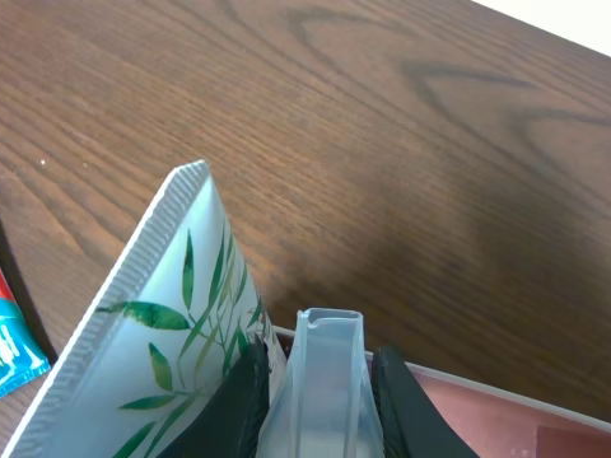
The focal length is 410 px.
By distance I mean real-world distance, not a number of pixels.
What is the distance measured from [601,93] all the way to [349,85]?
20.7cm

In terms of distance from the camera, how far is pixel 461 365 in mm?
248

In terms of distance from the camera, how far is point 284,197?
0.29 meters

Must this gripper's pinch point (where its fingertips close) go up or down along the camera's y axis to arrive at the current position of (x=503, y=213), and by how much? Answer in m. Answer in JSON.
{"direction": "up", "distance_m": 0.046}

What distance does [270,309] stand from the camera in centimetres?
26.2

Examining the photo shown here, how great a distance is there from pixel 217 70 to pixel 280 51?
0.178 feet

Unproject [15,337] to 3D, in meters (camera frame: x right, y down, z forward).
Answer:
(-0.167, 0.063, 0.244)

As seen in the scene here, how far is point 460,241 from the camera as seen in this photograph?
0.912ft

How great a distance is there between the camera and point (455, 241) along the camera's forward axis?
0.28m

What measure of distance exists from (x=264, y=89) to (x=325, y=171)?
8.6cm

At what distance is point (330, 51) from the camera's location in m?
0.34

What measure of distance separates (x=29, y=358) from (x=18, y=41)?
0.850 ft

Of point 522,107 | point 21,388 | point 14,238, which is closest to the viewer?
point 21,388

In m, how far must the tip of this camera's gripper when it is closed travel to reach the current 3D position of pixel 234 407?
0.03

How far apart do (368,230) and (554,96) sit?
196 mm

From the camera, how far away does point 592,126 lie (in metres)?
0.31

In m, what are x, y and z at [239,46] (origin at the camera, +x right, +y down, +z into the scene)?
(-0.053, -0.150, 0.340)

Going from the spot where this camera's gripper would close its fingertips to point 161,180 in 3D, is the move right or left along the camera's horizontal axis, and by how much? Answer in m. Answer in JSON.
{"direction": "left", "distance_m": 0.105}

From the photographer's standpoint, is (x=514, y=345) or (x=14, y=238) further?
(x=14, y=238)

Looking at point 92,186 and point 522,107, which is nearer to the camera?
point 92,186

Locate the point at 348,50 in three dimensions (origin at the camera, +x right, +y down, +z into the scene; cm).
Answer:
(3.6, -14.8, 33.9)

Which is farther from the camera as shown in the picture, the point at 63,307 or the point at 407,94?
the point at 407,94

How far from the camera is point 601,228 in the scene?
0.922 ft

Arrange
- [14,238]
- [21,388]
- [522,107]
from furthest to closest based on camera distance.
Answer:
[522,107] → [14,238] → [21,388]

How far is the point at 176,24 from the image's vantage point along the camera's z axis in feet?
1.14

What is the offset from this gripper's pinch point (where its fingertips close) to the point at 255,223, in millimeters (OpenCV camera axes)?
(-38, -38, 188)

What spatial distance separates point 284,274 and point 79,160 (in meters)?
0.17
